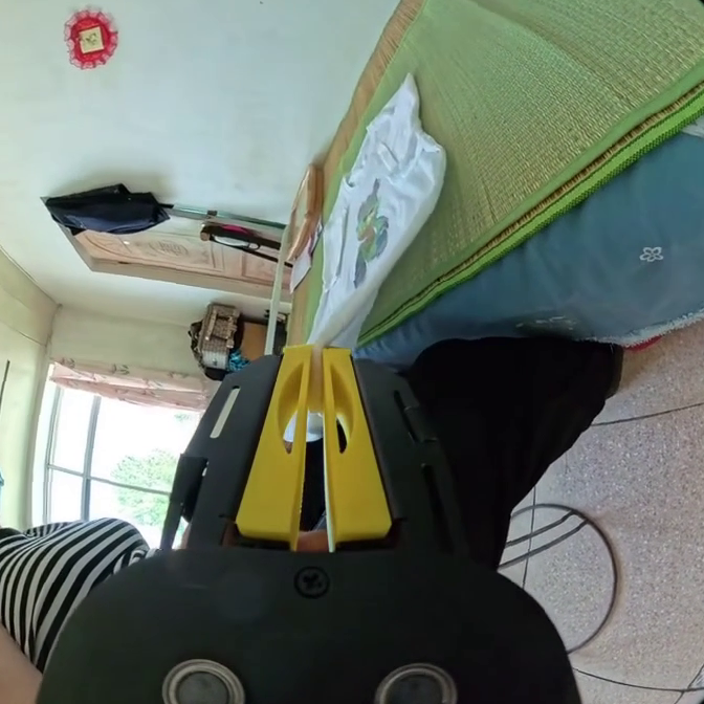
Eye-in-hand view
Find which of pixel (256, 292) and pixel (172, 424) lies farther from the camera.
Farther: pixel (172, 424)

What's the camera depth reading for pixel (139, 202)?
It's roughly 1.42 metres from the lens.

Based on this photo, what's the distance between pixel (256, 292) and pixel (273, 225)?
The distance is about 1.14 metres.

